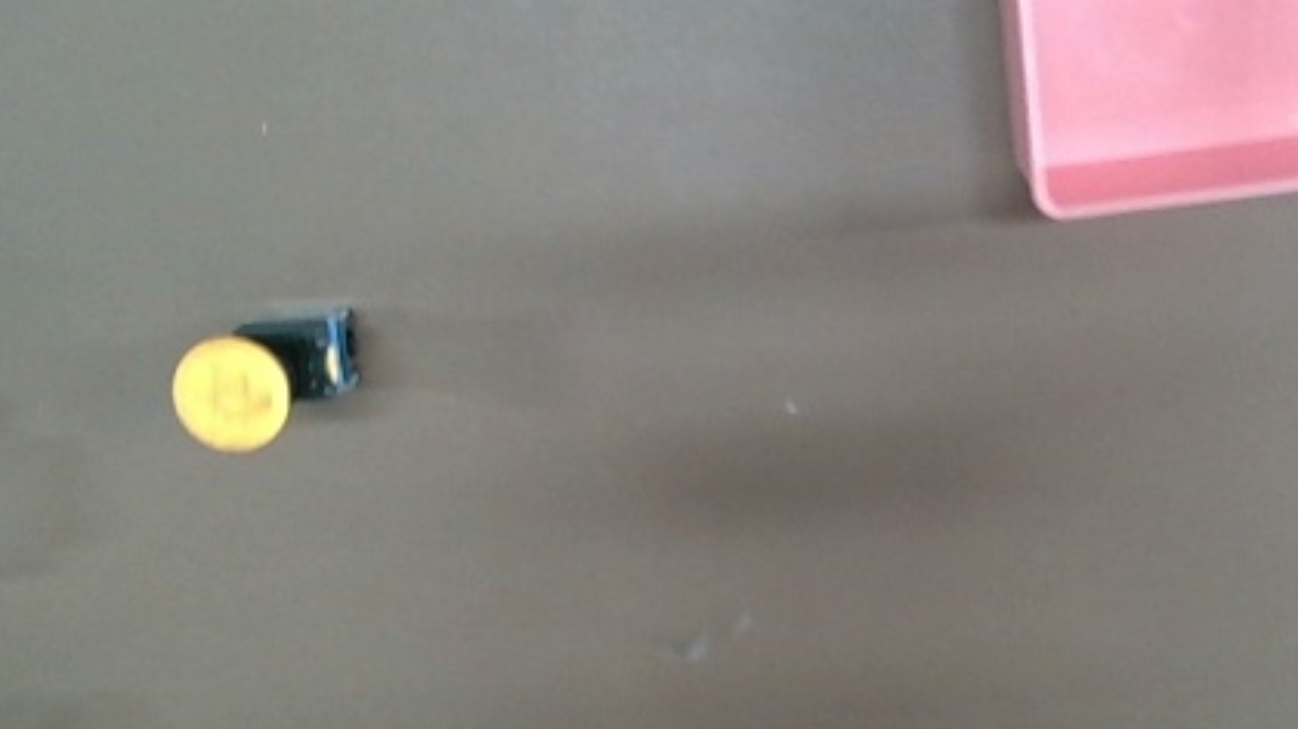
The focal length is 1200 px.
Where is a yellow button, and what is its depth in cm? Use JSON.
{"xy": [230, 384], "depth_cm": 39.6}
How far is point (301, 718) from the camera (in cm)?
51.2
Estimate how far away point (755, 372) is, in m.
0.48
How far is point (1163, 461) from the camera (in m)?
0.48
